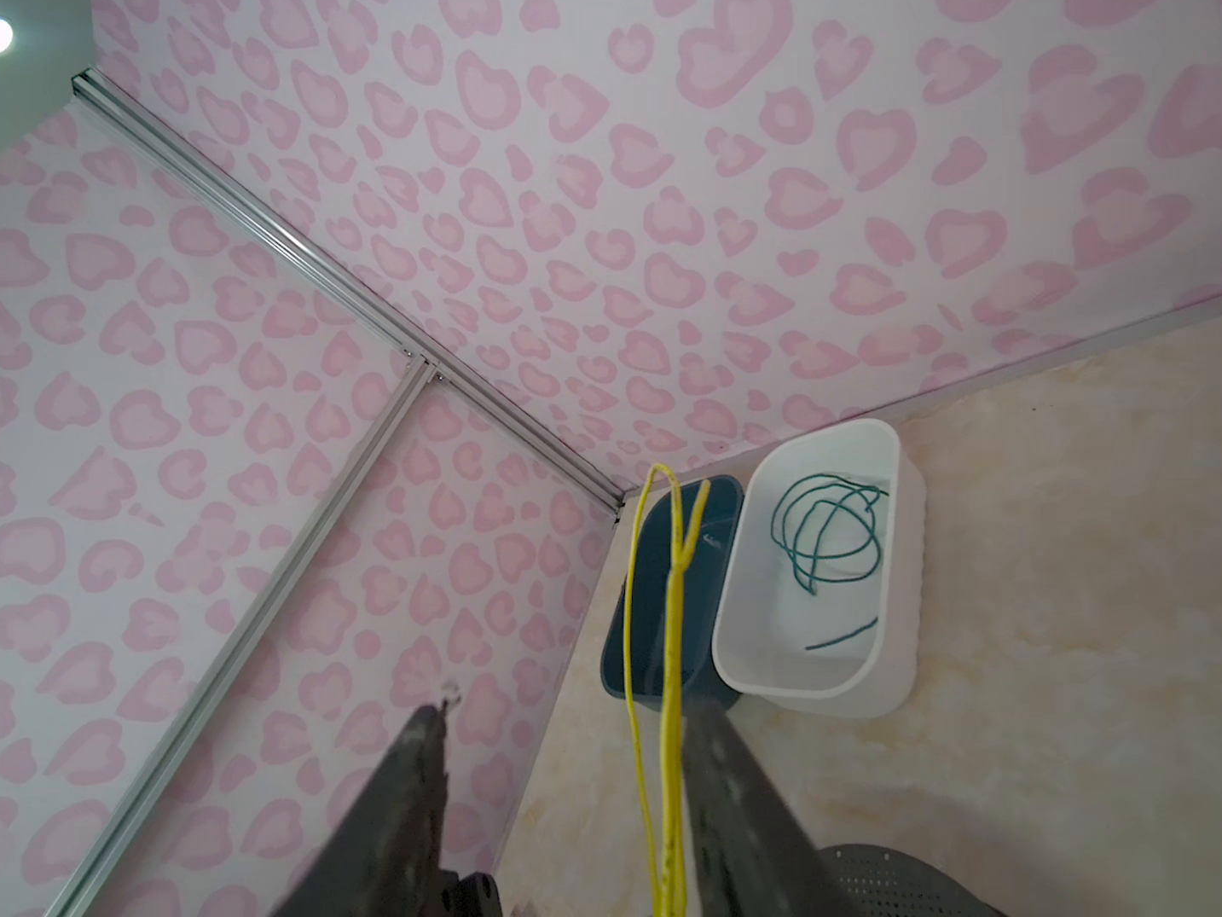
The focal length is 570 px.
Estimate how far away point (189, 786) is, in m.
0.64
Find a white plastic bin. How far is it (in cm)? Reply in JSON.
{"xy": [767, 652], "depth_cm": 54.3}
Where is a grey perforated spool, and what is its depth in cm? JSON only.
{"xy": [881, 883], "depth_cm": 32.1}
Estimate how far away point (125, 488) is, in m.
0.68
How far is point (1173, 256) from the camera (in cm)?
42.8
